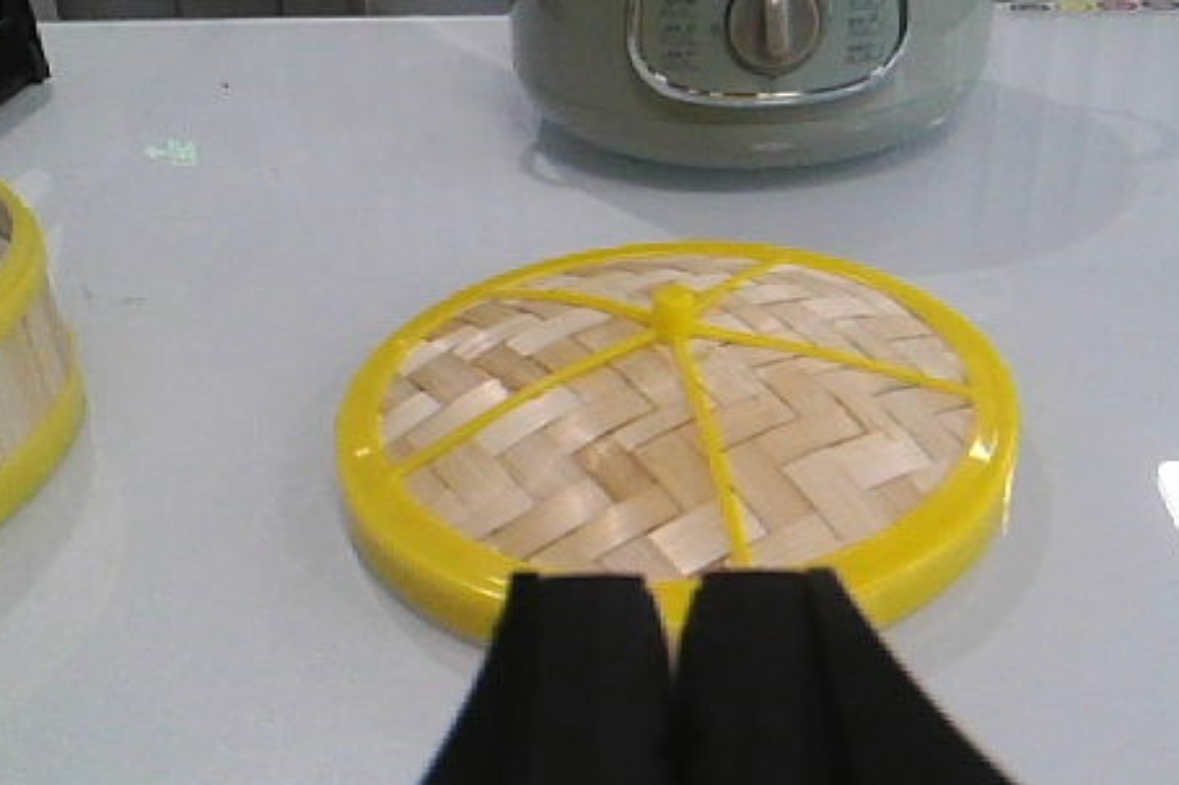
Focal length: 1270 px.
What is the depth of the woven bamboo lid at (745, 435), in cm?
39.8
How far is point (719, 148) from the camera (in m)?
0.58
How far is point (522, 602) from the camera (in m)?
0.11
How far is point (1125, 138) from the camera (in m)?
0.65
